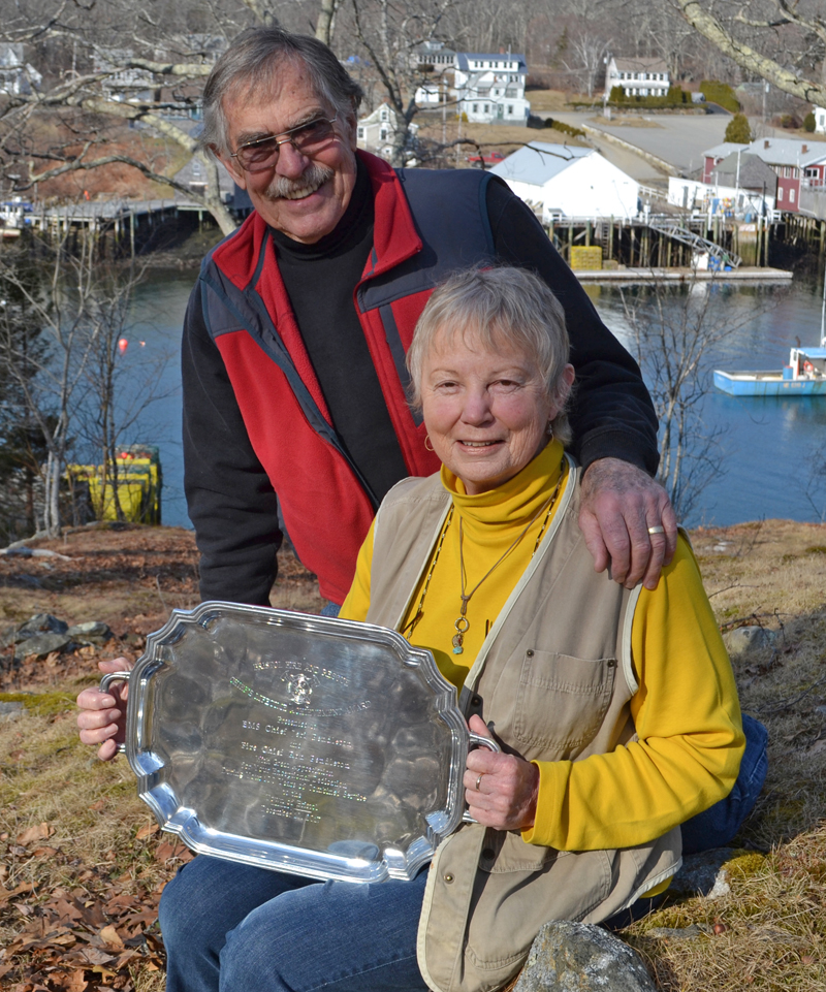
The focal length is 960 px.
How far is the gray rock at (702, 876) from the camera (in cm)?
278.3
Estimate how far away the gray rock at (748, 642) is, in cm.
521.5
